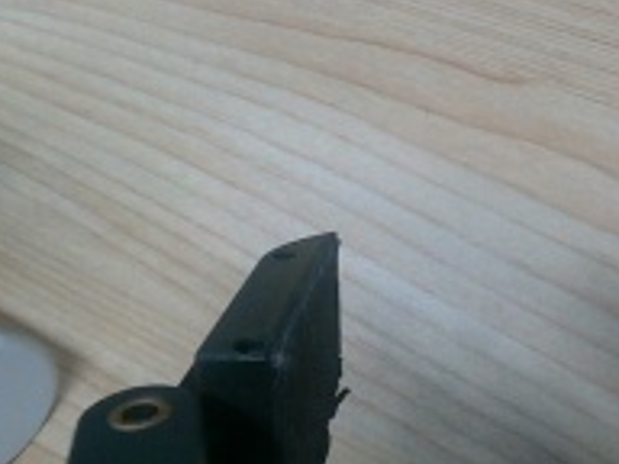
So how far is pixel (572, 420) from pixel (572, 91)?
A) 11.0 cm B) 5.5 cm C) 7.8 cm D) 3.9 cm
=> C
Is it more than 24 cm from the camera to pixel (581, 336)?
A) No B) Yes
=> A
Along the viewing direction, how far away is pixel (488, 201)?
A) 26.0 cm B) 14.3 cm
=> B
